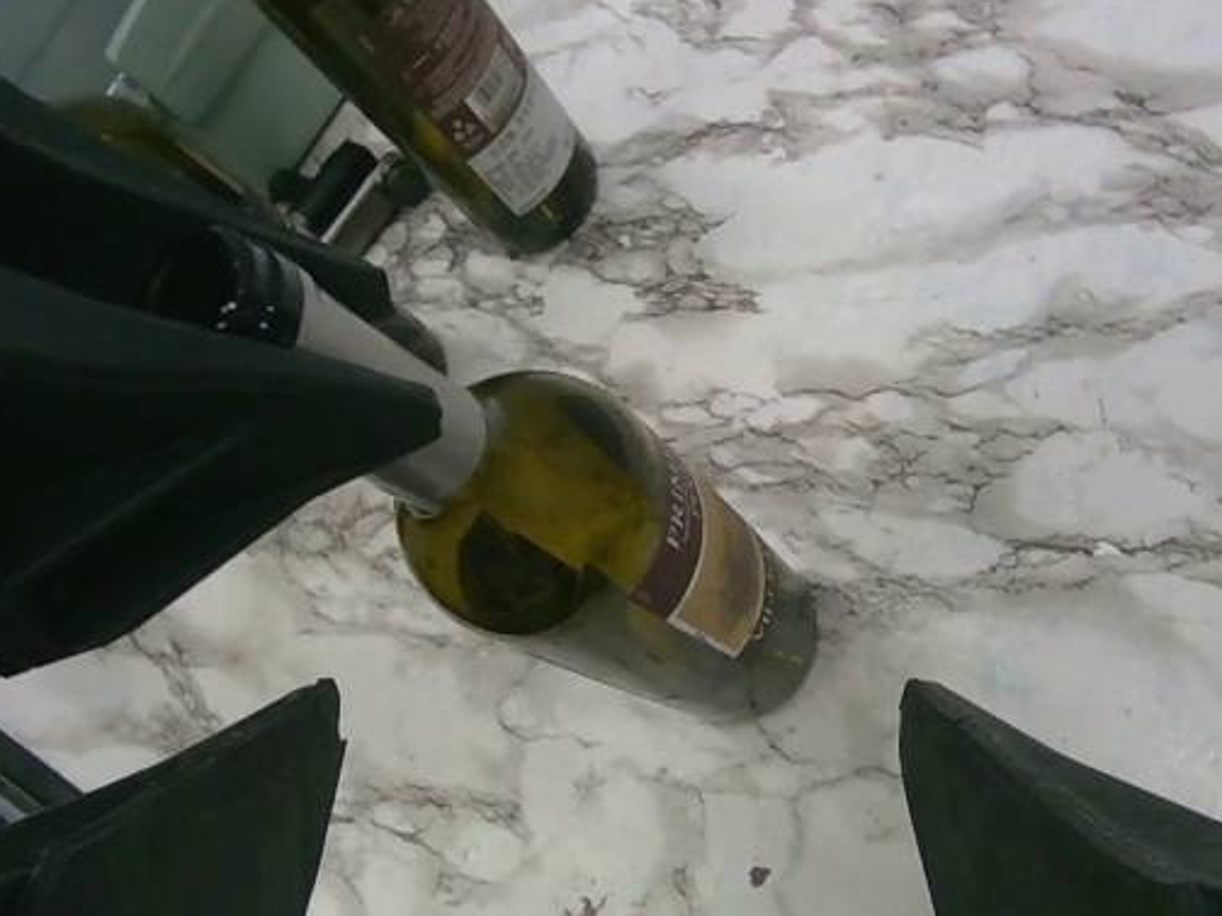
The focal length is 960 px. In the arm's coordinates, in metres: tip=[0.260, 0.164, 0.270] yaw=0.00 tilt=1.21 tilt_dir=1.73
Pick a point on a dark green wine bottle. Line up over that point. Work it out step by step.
Dark green wine bottle: at (428, 61)
Going straight down, the gripper lands at: (902, 811)
Error right in the picture ≈ -0.141 m
Error up in the picture ≈ 0.298 m
Picture right, in the arm's axes = (cos(yaw), sin(yaw)) = (cos(0.00), sin(0.00)) = (1.000, 0.000)
Picture up, in the arm's axes = (-sin(yaw), cos(yaw)) = (0.000, 1.000)
Move = error right × picture right + error up × picture up = -0.141 × (1.000, 0.000) + 0.298 × (0.000, 1.000) = (-0.141, 0.298) m
Goal = tip + move = (0.260, 0.164) + (-0.141, 0.298) = (0.119, 0.462) m
Distance to move = √((-0.141)² + 0.298²) = 0.330 m
Lined up before the move (within 0.02 m)? 0.330 ≥ 0.02, so no
